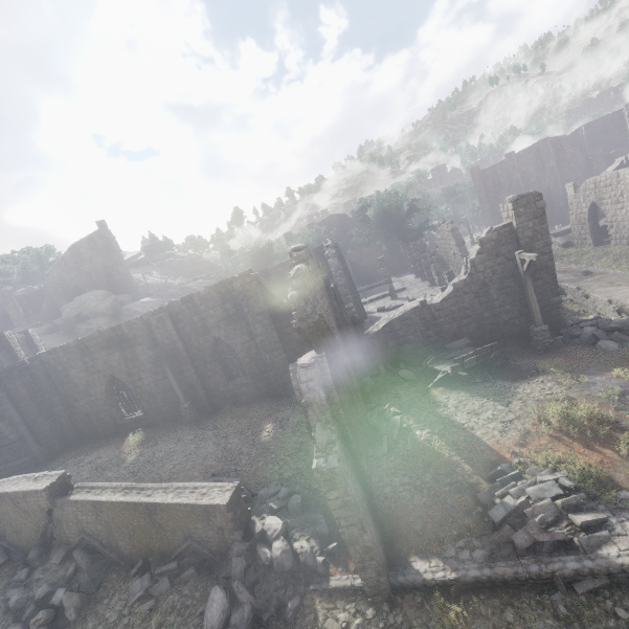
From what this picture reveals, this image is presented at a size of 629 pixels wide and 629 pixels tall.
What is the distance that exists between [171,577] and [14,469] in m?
16.6

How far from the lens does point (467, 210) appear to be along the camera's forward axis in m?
68.5

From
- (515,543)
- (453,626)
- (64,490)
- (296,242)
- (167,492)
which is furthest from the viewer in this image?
(296,242)

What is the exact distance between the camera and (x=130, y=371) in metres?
20.4

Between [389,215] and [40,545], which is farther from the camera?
[389,215]

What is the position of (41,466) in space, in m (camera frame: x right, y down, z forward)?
(-16.37, 9.10, 19.80)

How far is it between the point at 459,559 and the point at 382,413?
585cm

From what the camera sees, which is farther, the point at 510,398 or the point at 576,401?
the point at 510,398

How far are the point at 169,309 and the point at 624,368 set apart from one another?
68.3ft

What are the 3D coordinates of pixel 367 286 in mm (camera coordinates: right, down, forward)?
(6491, -3428, 40920)

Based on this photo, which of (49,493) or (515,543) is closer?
(515,543)

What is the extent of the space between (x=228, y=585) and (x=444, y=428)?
8.38 metres

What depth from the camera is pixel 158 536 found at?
1028 centimetres

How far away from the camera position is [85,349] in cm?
2048

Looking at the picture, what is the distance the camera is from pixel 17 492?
11.0 metres

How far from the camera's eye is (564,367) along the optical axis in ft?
43.4

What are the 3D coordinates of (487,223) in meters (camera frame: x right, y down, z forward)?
(28.18, -14.84, 55.14)

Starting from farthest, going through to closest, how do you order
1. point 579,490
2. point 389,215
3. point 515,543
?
point 389,215
point 579,490
point 515,543

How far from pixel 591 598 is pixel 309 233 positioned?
4777cm

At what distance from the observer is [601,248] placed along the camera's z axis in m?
28.7

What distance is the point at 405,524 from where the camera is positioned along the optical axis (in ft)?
30.7

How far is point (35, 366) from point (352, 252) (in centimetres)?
3599

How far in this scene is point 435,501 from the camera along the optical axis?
964cm
